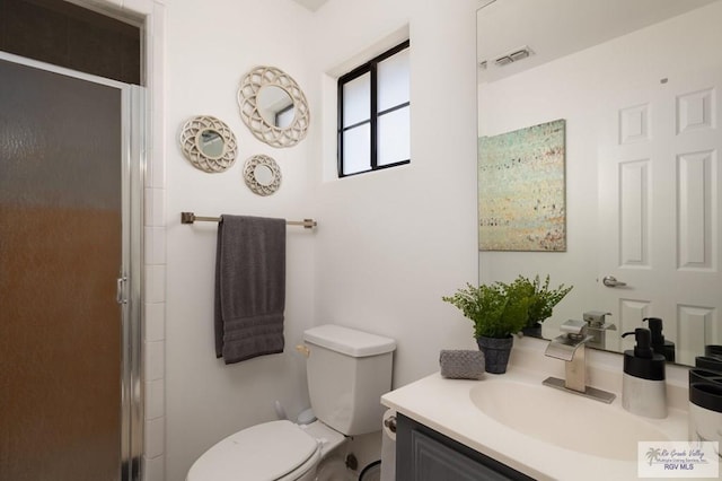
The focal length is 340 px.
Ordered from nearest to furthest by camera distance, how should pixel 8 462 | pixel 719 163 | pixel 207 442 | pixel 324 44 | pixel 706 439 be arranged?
pixel 706 439
pixel 719 163
pixel 8 462
pixel 207 442
pixel 324 44

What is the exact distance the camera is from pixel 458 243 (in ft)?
4.01

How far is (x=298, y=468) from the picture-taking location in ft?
3.77

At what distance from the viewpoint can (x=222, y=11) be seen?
1595mm

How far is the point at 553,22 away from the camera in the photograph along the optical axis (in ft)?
3.35

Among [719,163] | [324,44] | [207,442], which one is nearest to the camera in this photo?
[719,163]

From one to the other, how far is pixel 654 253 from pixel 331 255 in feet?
4.26

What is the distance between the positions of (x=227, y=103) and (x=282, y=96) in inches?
12.5

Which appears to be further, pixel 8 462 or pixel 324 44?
pixel 324 44

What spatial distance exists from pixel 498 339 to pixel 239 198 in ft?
4.22

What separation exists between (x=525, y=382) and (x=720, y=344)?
0.43 m

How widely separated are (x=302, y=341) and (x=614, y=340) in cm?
141

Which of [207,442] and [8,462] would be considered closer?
[8,462]

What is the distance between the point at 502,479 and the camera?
64 centimetres

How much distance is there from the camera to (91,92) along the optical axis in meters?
1.32

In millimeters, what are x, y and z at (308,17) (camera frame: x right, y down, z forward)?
(-299, -1270, 1925)

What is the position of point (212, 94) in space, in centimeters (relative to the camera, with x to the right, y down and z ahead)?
(-68, -67, 156)

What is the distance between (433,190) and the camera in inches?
51.1

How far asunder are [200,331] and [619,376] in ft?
5.07

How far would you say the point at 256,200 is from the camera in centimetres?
171

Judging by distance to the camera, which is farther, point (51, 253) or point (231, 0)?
point (231, 0)

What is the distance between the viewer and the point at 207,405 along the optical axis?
1.53 m

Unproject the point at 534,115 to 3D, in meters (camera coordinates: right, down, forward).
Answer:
(0.55, -0.39, 1.07)
